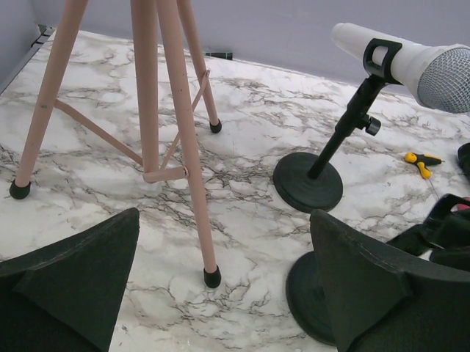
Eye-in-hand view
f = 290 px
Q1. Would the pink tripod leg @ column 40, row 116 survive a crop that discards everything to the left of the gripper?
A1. no

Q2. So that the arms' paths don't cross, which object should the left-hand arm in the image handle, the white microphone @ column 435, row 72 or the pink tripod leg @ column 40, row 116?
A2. the pink tripod leg

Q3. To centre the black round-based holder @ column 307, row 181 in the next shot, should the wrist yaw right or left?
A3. right

